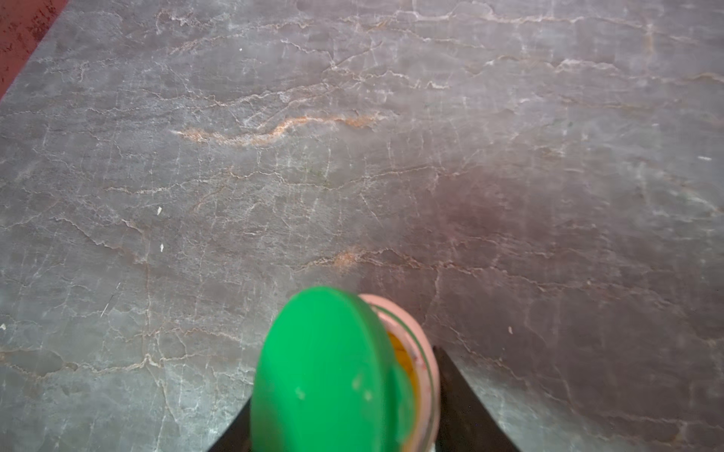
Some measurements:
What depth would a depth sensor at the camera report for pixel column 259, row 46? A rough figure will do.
23 centimetres.
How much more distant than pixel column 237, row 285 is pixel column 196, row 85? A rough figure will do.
5 centimetres.
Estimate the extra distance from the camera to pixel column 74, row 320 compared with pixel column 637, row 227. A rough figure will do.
3 centimetres.
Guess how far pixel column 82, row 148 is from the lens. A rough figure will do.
23 centimetres.
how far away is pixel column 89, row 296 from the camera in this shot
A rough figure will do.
19 centimetres.
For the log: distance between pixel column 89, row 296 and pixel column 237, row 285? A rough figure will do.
12 centimetres.
